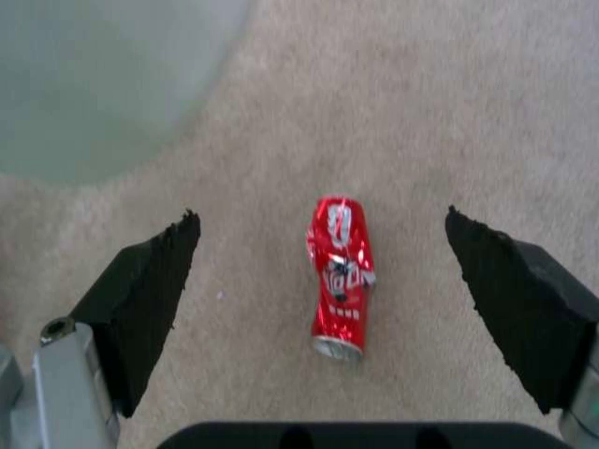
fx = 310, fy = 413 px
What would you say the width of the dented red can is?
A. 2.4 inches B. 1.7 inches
A. 2.4 inches
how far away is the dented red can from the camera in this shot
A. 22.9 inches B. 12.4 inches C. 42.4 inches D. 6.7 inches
B. 12.4 inches
